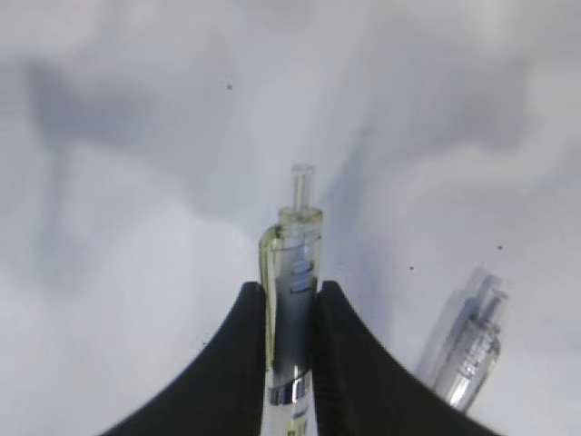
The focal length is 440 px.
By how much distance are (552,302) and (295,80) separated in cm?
11.8

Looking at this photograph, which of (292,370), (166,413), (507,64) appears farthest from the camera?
(507,64)

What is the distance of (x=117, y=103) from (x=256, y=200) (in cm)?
5.5

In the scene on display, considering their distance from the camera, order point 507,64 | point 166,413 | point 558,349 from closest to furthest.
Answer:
point 166,413 < point 507,64 < point 558,349

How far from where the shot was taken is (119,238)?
0.516ft

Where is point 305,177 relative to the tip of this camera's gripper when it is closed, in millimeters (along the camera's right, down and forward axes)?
(6, -33, 28)

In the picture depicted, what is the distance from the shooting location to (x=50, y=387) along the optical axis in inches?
6.85

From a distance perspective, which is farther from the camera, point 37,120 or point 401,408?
point 37,120

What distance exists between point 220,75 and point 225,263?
64 millimetres

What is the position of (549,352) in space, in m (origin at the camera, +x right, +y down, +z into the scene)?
(0.093, 0.055, 0.163)

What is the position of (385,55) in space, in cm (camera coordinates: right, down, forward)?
(2.9, -4.5, 13.8)

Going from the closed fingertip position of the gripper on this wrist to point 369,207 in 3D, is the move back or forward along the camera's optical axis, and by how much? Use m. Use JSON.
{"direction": "forward", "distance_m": 0.030}

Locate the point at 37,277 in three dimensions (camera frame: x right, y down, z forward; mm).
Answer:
(-92, 28, 163)

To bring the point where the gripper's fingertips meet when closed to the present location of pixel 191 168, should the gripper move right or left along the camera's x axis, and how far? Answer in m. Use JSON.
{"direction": "left", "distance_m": 0.033}

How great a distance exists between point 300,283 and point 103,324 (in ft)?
0.313

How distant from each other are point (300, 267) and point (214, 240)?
5.6cm

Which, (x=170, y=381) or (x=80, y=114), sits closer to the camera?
(x=80, y=114)

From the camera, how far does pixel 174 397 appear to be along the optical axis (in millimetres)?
69

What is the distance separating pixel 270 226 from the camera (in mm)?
153

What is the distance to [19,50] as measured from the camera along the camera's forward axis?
5.60 inches

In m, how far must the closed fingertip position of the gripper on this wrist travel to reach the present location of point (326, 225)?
0.038

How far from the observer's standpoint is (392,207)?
151 mm

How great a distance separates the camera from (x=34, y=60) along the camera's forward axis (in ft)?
0.469

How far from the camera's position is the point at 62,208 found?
156 millimetres

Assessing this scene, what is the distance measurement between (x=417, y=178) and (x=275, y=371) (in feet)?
0.251

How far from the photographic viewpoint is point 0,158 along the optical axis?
152 mm

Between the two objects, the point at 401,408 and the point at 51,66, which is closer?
the point at 401,408
